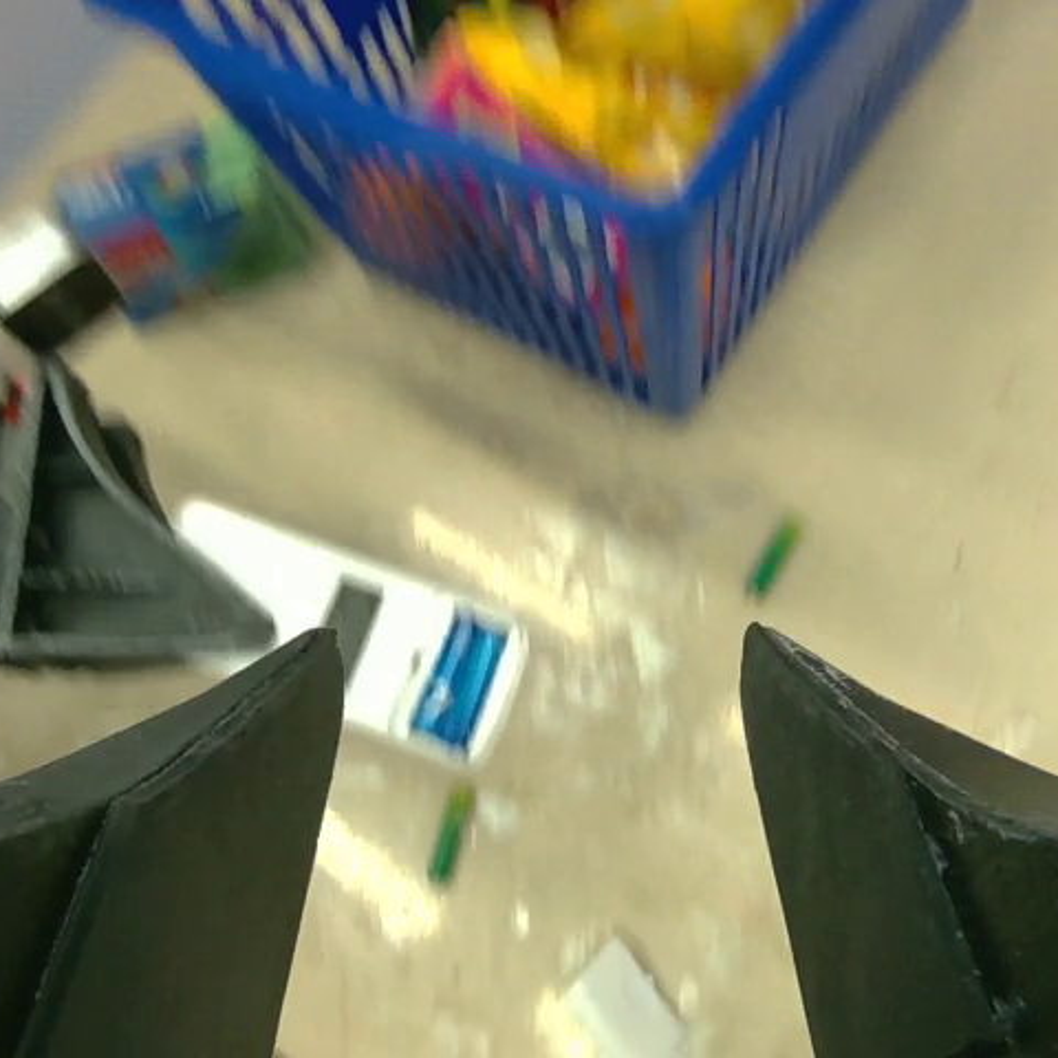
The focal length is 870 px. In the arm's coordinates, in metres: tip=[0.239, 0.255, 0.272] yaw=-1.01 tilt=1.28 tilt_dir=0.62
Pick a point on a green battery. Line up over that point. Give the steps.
Green battery: at (457, 814)
Spot straight below the gripper: (664, 802)
Gap right in the image ≈ -0.094 m
Gap up in the image ≈ -0.003 m
Image right, in the arm's axes = (cos(yaw), sin(yaw)) = (cos(-1.01), sin(-1.01)) = (0.532, -0.847)
Image up, in the arm's axes = (-sin(yaw), cos(yaw)) = (0.847, 0.532)
Move = gap right × image right + gap up × image up = -0.094 × (0.532, -0.847) + (-0.003) × (0.847, 0.532) = (-0.053, 0.078) m
Target = tip + move = (0.239, 0.255) + (-0.053, 0.078) = (0.186, 0.333) m
Distance to move = √((-0.053)² + 0.078²) = 0.094 m
Already lined up (within 0.02 m)? 0.094 ≥ 0.02, so no
